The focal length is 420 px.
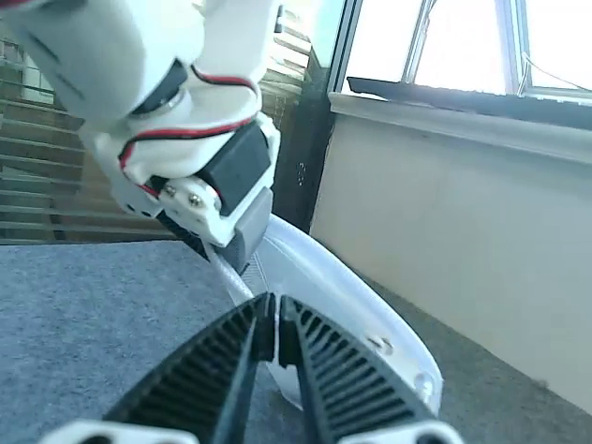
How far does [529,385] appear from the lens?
0.457m

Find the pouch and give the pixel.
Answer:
[343,299]

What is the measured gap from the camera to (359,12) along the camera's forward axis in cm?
73.2

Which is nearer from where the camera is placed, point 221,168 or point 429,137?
point 221,168

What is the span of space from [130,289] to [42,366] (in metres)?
0.154

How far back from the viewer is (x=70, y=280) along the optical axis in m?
0.488

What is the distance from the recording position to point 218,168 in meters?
0.143

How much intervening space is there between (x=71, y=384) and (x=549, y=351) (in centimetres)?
46.9

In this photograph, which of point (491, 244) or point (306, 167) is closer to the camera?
point (491, 244)

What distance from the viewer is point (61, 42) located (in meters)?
0.114

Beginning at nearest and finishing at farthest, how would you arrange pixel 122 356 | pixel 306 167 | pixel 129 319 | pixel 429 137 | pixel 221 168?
pixel 221 168
pixel 122 356
pixel 129 319
pixel 429 137
pixel 306 167

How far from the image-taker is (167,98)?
14.2 cm

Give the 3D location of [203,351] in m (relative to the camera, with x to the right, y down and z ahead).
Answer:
(-0.021, 0.030, 0.098)

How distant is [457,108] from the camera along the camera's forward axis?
0.518 metres

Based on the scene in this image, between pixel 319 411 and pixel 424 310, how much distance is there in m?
0.551

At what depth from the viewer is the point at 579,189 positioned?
1.417 feet

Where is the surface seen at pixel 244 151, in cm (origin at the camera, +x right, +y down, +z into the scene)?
(-1.8, -2.5, 15.2)

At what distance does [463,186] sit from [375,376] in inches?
19.84
